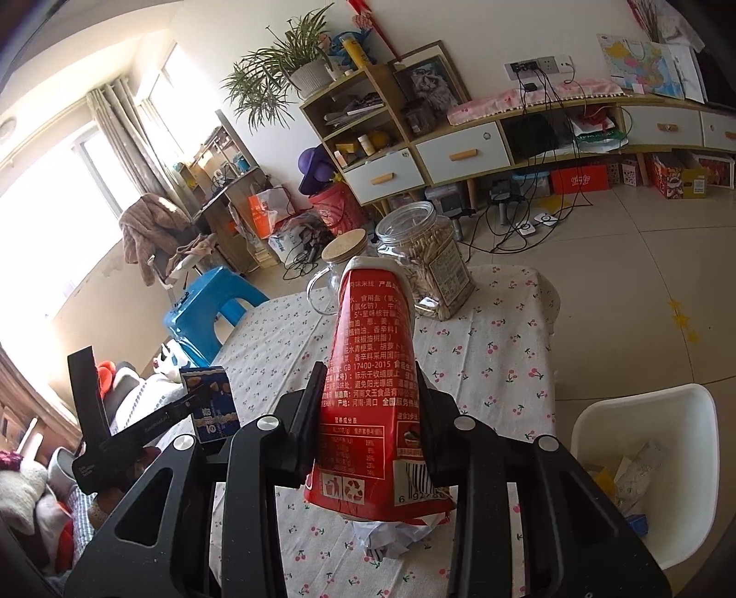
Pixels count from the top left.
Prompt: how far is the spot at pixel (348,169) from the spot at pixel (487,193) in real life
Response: 0.66 m.

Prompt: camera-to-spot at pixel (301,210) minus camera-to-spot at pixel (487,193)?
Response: 0.72 m.

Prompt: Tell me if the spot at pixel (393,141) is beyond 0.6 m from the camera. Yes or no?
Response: Yes.

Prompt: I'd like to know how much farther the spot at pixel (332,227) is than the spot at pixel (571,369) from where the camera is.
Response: 1.08 m.

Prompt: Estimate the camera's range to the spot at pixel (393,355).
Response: 0.09 m.

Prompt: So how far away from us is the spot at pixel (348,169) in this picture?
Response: 1.27 m.

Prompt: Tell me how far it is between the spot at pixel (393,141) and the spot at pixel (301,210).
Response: 0.86 m.

